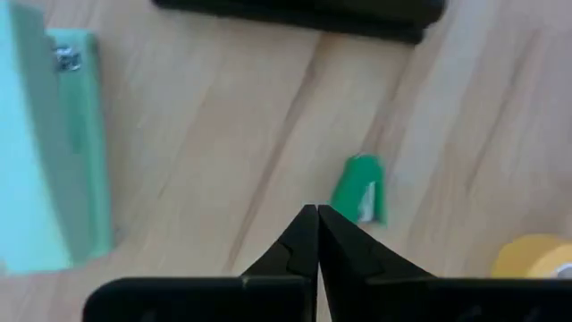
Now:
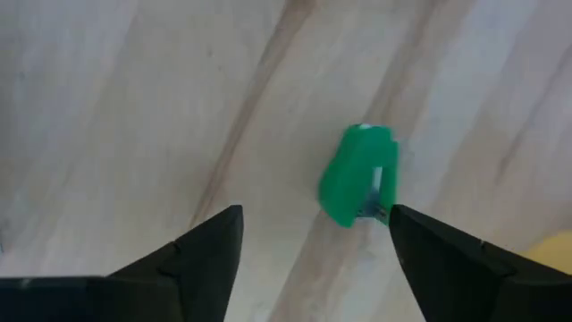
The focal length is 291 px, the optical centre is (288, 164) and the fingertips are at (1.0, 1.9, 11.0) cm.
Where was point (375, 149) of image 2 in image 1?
[366, 173]
